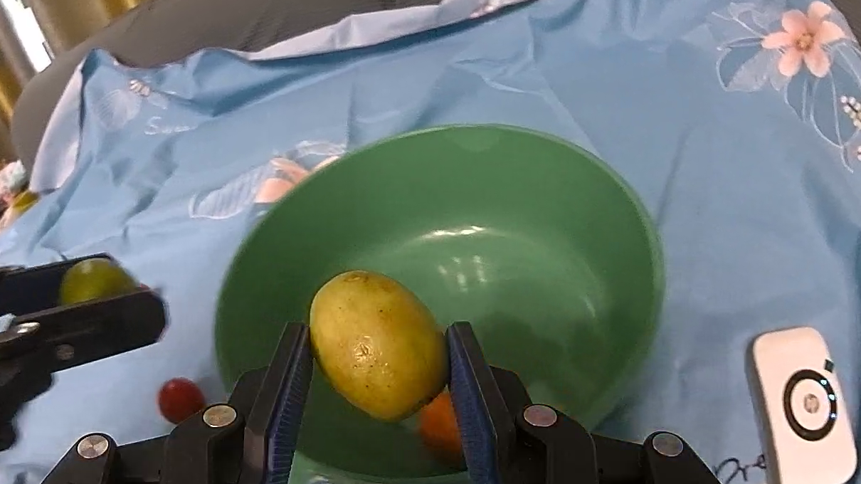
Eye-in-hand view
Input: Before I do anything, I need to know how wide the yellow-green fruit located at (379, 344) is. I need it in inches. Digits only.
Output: 1.2
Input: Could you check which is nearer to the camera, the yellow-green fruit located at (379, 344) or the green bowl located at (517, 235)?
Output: yellow-green fruit
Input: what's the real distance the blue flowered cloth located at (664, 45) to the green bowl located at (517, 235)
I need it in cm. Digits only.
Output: 38.3
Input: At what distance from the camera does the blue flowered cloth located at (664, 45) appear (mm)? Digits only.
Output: 425
